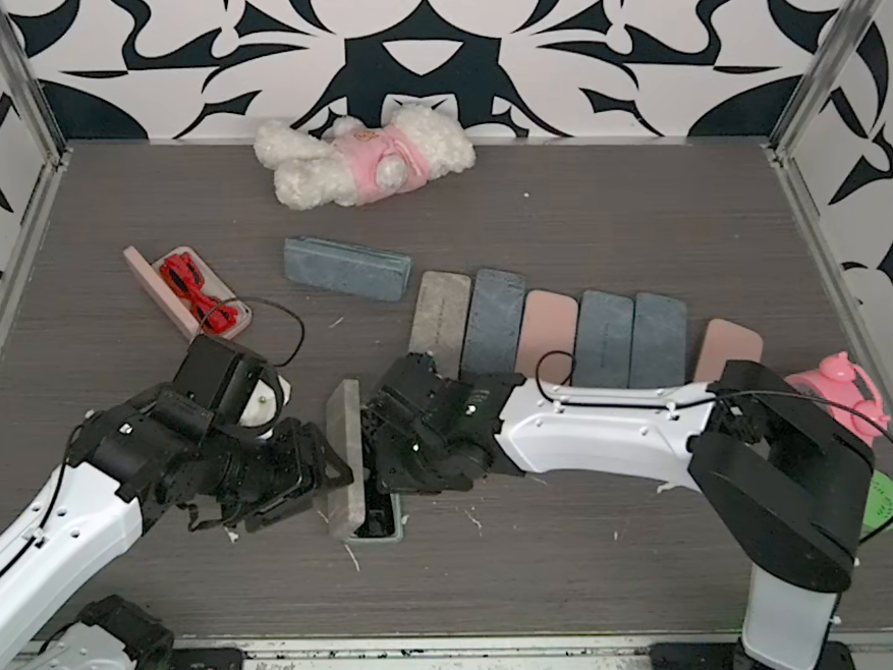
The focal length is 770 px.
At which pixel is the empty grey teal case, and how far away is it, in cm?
(333, 266), 99.9 cm
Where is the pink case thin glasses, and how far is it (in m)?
(549, 317), 0.994 m
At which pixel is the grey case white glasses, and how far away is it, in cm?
(497, 294), 101.2 cm
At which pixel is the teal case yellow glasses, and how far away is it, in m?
(442, 310), 0.995 m
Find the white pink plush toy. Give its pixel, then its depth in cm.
(343, 167), 107.1 cm
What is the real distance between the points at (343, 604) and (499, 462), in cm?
29.4
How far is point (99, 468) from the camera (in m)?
0.533
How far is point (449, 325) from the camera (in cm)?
98.3
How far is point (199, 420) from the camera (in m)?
0.605
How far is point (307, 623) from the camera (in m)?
0.800
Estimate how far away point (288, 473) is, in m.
0.673
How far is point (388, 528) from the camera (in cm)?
83.9
